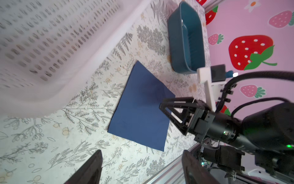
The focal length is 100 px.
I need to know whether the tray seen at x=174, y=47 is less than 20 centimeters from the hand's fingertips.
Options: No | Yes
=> No
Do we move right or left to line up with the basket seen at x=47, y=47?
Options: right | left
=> left
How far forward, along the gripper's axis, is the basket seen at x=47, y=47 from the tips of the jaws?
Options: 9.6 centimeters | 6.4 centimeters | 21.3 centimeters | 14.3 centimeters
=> 14.3 centimeters
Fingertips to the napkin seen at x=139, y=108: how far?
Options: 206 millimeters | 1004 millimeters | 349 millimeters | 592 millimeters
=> 206 millimeters
